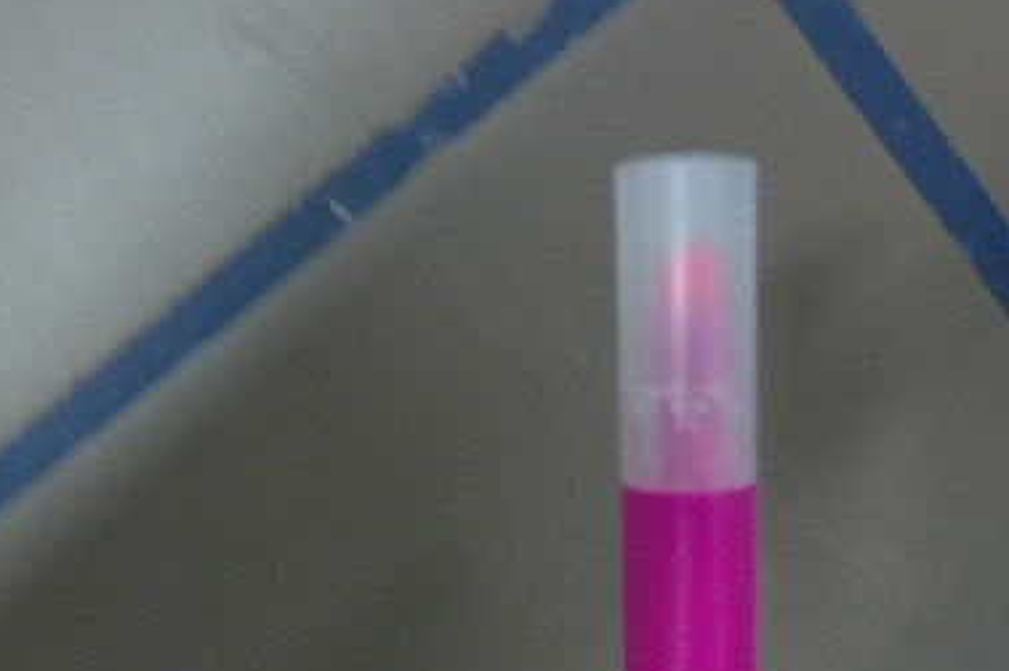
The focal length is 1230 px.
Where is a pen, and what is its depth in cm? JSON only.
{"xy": [682, 206], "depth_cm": 13.8}
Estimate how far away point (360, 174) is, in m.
0.229
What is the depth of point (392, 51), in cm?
22.3
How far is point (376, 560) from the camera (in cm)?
24.7
